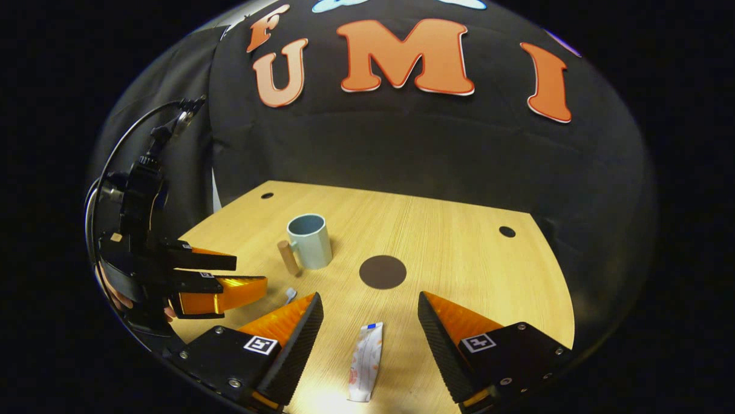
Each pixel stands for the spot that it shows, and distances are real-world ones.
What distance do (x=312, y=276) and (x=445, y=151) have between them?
18.42 inches

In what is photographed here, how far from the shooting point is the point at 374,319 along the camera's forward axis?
0.244m

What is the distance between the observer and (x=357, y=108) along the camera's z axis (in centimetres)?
47.7

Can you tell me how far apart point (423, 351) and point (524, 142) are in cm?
56.0

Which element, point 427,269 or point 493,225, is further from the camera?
point 493,225

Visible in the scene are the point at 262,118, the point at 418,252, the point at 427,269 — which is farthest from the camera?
the point at 262,118

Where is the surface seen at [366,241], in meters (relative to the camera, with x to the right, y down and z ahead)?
(-0.003, 0.085, 0.417)

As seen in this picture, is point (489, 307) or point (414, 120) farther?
point (414, 120)

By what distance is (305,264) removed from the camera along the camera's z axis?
1.117 feet

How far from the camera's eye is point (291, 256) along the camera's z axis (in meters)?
0.287

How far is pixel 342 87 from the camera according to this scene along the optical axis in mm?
445

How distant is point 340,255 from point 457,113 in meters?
0.468

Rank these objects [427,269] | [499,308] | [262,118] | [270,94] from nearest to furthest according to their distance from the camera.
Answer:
[499,308], [427,269], [270,94], [262,118]

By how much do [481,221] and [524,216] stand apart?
192 millimetres

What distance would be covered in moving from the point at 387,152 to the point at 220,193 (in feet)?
3.049

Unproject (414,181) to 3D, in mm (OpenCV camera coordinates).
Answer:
(142, -87, 572)

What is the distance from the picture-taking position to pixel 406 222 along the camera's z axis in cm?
47.4

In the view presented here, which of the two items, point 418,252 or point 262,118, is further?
point 262,118

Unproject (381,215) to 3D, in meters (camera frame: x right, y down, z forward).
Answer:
(0.037, 0.026, 0.506)

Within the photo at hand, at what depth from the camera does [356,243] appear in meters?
0.412

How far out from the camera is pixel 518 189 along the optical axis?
0.443m

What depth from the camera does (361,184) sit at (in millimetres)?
653

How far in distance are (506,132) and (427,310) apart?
49.8cm
